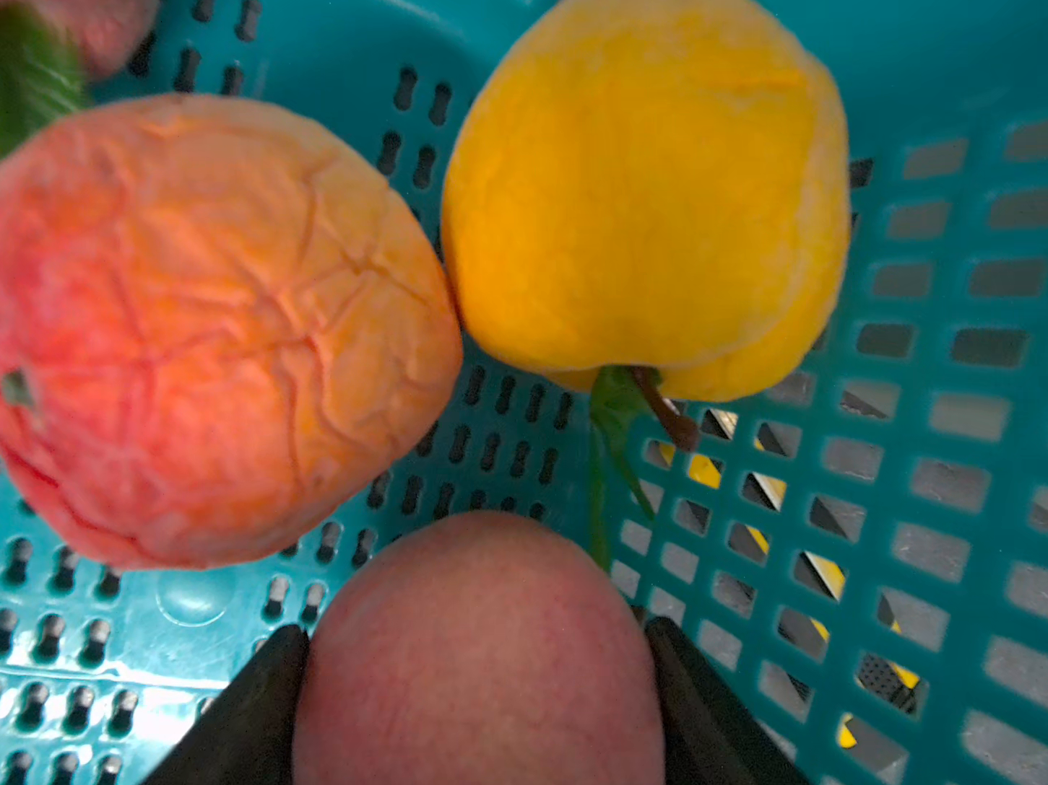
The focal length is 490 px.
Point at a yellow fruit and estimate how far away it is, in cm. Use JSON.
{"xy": [646, 190], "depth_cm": 6.7}
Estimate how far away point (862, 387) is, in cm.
9.5
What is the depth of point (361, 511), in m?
0.124
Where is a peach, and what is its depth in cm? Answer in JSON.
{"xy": [479, 676], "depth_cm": 7.0}
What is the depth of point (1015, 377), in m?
0.076
